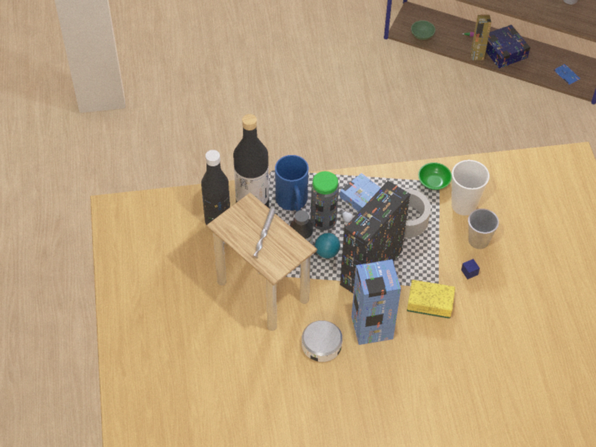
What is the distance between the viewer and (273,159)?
12.784ft

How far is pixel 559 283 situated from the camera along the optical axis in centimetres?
250.2

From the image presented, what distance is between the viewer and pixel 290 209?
260.6 centimetres

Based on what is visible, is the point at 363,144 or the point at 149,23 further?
the point at 149,23

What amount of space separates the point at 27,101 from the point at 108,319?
1.808 m

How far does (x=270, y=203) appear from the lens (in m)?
2.620

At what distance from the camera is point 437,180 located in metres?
2.658

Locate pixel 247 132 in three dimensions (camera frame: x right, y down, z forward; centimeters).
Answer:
(-10.5, -19.0, 238.4)

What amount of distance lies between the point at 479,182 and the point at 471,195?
0.066 metres

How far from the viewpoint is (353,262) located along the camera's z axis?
2.388 metres

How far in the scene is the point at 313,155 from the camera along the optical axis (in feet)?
12.827

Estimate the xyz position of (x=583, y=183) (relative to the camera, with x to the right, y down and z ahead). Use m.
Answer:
(0.666, -0.093, 2.663)

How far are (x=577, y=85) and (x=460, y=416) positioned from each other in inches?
82.59

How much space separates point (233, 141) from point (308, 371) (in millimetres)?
1697

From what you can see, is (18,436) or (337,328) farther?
(18,436)

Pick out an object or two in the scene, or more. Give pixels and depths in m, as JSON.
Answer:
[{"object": "bowl", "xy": [434, 176], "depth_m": 2.666}, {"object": "box", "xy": [375, 302], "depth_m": 2.276}]

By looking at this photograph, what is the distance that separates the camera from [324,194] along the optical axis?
2.465 m

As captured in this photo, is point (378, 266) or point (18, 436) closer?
point (378, 266)
